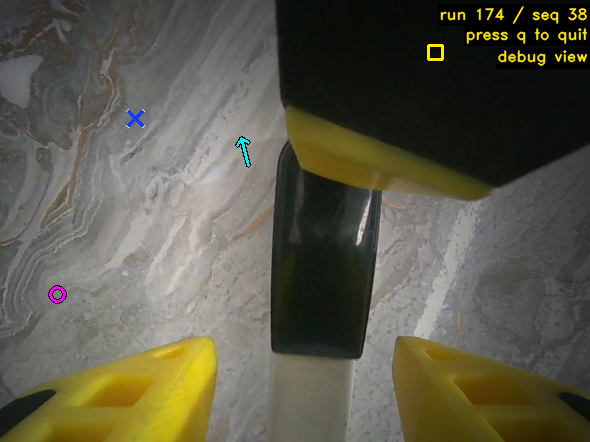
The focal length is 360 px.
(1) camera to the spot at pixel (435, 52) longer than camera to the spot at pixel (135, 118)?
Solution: Nope.
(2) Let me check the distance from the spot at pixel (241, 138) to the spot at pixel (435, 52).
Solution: Roughly 112 mm.
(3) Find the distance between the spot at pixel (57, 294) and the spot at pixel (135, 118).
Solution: Roughly 80 mm.
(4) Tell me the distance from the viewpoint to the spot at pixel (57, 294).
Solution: Roughly 149 mm.
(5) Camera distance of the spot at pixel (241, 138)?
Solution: Roughly 145 mm.
